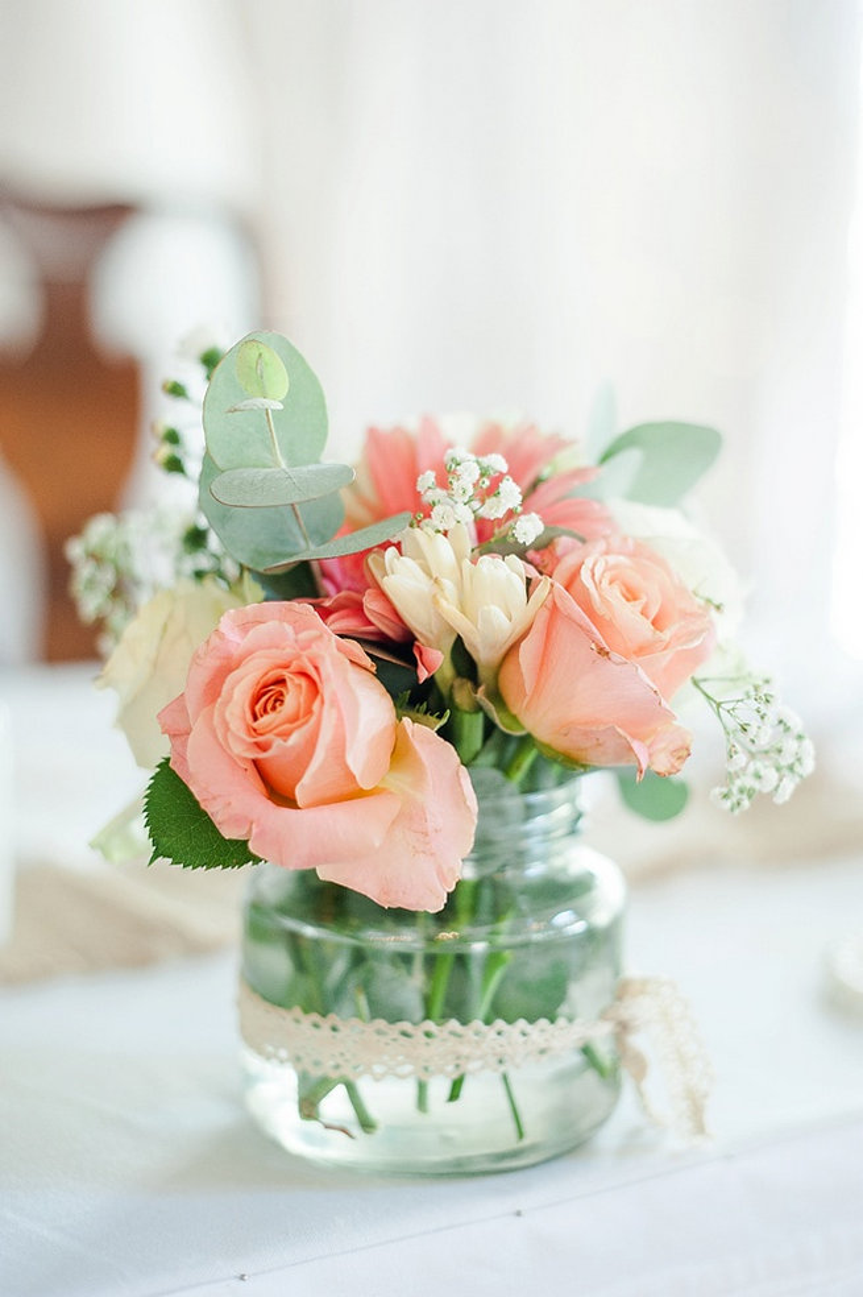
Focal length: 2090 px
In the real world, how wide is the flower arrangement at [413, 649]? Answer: 162mm
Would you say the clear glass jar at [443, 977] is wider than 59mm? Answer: yes
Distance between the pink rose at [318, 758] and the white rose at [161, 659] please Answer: 83mm
